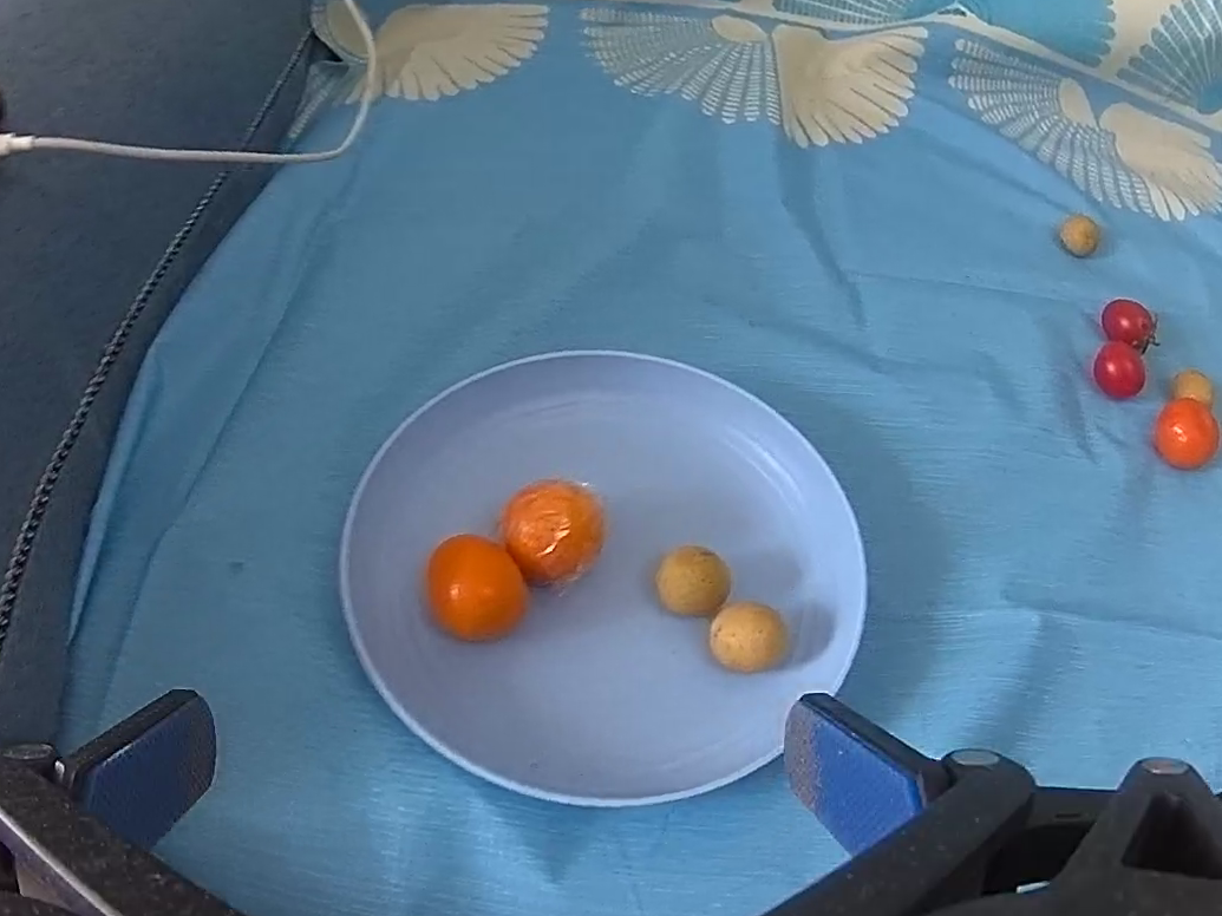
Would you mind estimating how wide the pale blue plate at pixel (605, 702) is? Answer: about 19.7 cm
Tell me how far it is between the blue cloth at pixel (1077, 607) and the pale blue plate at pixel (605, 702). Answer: about 21.1 cm
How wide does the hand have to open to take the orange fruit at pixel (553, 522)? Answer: about 3.7 cm
